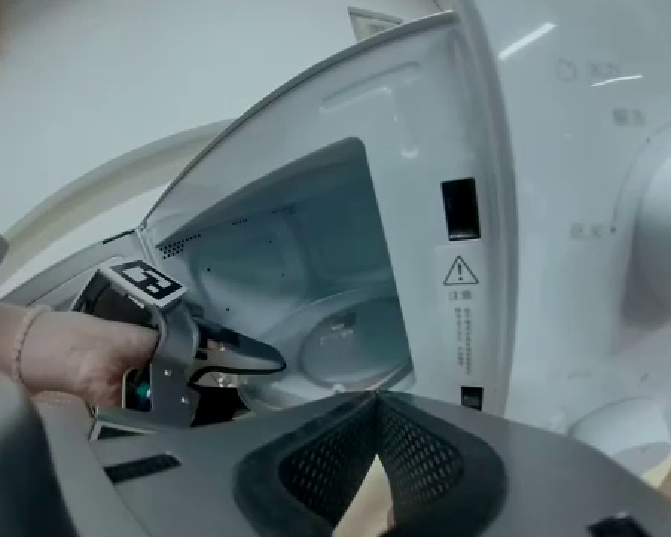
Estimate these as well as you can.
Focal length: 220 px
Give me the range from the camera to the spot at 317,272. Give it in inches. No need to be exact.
19 inches.

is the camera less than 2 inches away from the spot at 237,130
No.

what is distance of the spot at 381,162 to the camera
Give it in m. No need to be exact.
0.08 metres.

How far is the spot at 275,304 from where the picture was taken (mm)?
404 millimetres.

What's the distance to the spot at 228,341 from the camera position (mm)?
227 millimetres.

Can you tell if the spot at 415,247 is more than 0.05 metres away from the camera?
Yes.

